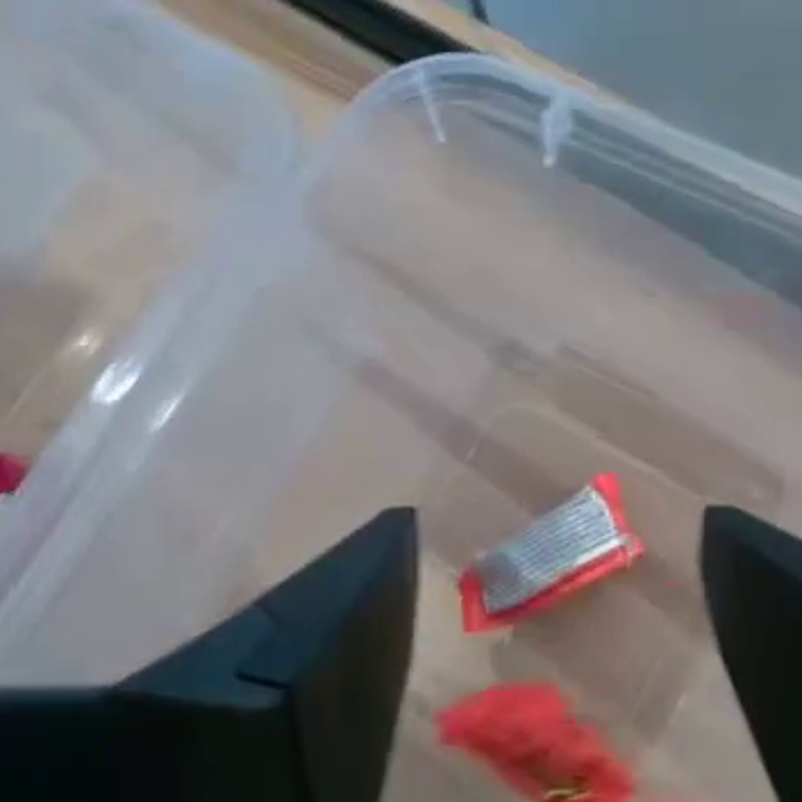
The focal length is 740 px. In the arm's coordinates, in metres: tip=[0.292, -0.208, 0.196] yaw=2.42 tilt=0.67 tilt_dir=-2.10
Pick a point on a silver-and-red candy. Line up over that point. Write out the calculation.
Silver-and-red candy: at (550, 553)
Spot straight below the gripper: (602, 602)
Offset right in the picture ≈ -0.020 m
Offset up in the picture ≈ 0.020 m
Picture right, in the arm's axes = (cos(yaw), sin(yaw)) = (cos(2.42), sin(2.42)) = (-0.751, 0.661)
Picture up, in the arm's axes = (-sin(yaw), cos(yaw)) = (-0.661, -0.751)
Move = offset right × picture right + offset up × picture up = -0.020 × (-0.751, 0.661) + 0.020 × (-0.661, -0.751) = (0.002, -0.028) m
New position = tip + move = (0.292, -0.208) + (0.002, -0.028) = (0.294, -0.236) m
Distance to move = √(0.002² + (-0.028)²) = 0.028 m
Lined up to begin with (within 0.02 m)? 0.028 ≥ 0.02, so no
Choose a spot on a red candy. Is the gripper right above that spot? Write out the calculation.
Red candy: at (521, 739)
Spot straight below the gripper: (602, 602)
Offset right in the picture ≈ -0.032 m
Offset up in the picture ≈ -0.051 m
Picture right, in the arm's axes = (cos(yaw), sin(yaw)) = (cos(2.42), sin(2.42)) = (-0.751, 0.661)
Picture up, in the arm's axes = (-sin(yaw), cos(yaw)) = (-0.661, -0.751)
Move = offset right × picture right + offset up × picture up = -0.032 × (-0.751, 0.661) + (-0.051) × (-0.661, -0.751) = (0.058, 0.017) m
New position = tip + move = (0.292, -0.208) + (0.058, 0.017) = (0.350, -0.191) m
Distance to move = √(0.058² + 0.017²) = 0.060 m
Lined up (within 0.02 m)? 0.060 ≥ 0.02, so no
